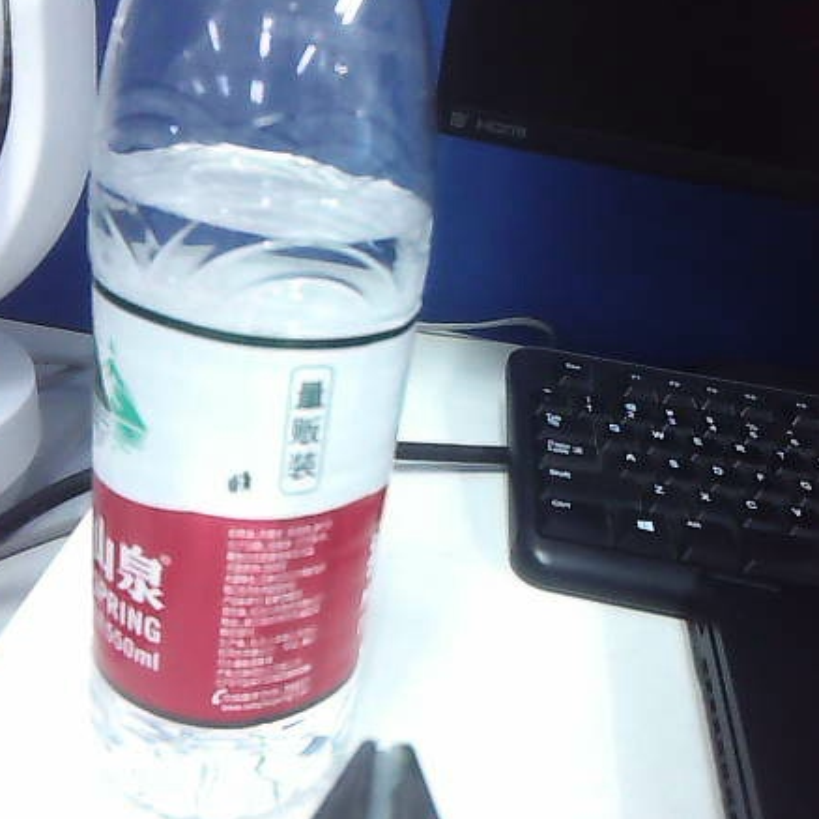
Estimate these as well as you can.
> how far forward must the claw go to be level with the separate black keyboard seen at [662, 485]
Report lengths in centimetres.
Looks like 21.4 cm.
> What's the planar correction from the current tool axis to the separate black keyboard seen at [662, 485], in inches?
Move the gripper 3.3 in right and 4.2 in down.
